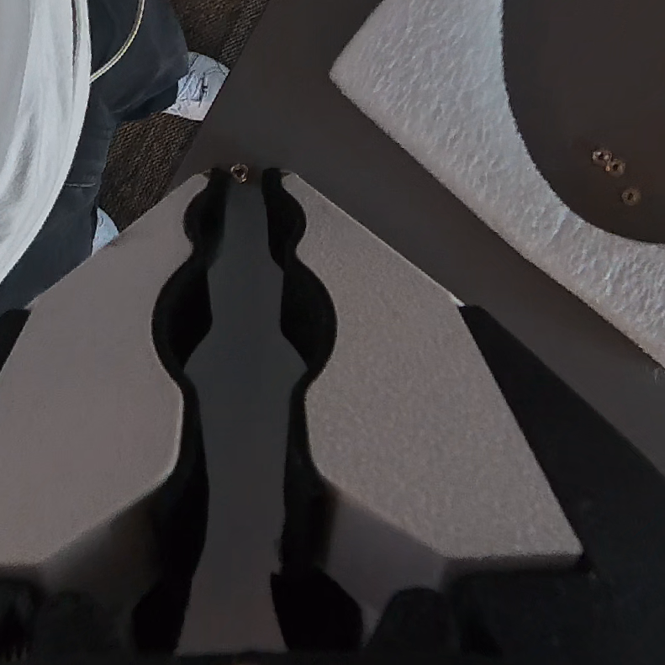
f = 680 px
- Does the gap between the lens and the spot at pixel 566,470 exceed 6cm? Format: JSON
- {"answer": true}
